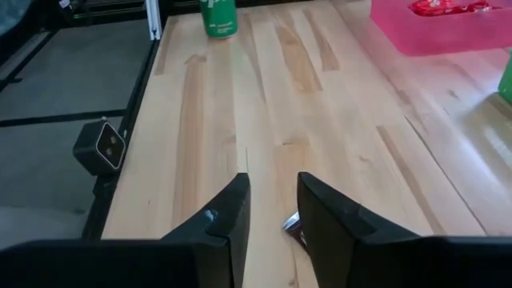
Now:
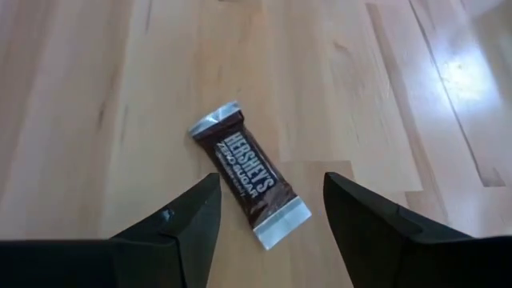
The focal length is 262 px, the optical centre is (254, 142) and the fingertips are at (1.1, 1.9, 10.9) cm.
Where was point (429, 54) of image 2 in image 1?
[432, 159]
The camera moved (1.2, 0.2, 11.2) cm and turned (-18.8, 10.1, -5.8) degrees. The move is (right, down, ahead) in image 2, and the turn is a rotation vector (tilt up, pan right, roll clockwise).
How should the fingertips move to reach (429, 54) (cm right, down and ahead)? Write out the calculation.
In image 1: (432, 159)
Lens distortion: small
Corrected for the turn = (432, 159) rotated by (18.8, -10.1, 5.8) degrees = (376, 89)
Parallax in x = 376 − 429 = -53 px
Pixels from centre = 376 − 254 = 122 px
Depth = (focal length × move right − pixels from centre × move ahead) / parallax = (262 × 1.2 − 122 × 11.2) / (-53) = (314.4 − 1366.4) / (-53) = -1052 / (-53) = 19.8 cm
Right of the camera ≈ 13.4 cm
Down from the camera ≈ -6.7 cm
Offset = (right, down, depth) − fingertips = (13.4, -6.7, 19.8) − (1.1, 1.9, 10.9) = (12.3, -8.6, 8.9) cm
Between the fingers? no
